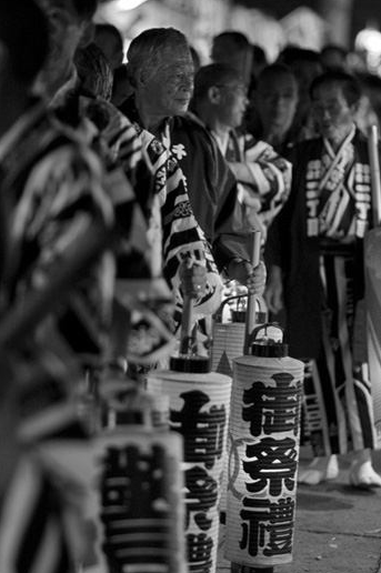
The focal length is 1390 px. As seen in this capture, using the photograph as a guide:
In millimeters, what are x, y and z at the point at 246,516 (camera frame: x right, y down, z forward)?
(199, 827, 4986)

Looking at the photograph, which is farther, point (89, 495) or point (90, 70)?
point (90, 70)

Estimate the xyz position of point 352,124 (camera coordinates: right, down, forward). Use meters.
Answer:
(0.82, -0.81, 6.98)

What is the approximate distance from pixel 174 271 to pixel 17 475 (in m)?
2.34

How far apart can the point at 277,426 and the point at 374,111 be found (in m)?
6.93

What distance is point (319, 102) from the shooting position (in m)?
6.94

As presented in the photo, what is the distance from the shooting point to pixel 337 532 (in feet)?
20.4

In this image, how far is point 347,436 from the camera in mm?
7075

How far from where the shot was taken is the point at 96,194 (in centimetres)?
273

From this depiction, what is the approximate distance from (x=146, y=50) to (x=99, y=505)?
2.33 m

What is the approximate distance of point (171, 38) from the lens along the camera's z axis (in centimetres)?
509

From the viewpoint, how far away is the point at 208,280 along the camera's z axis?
5.03 m

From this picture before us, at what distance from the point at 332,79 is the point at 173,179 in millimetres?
2200

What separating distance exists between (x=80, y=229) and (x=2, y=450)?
17.9 inches

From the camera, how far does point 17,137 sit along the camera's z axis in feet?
9.15

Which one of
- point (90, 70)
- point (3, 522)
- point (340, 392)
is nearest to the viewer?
point (3, 522)

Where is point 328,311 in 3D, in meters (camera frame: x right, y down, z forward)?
(0.70, 0.13, 7.03)

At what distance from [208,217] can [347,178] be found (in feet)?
4.33

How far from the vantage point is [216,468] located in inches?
170

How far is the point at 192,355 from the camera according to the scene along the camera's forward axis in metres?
4.34

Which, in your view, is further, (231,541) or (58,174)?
(231,541)

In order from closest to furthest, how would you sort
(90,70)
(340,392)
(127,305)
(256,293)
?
(127,305) < (90,70) < (256,293) < (340,392)

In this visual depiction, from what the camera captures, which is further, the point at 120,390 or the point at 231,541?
the point at 231,541
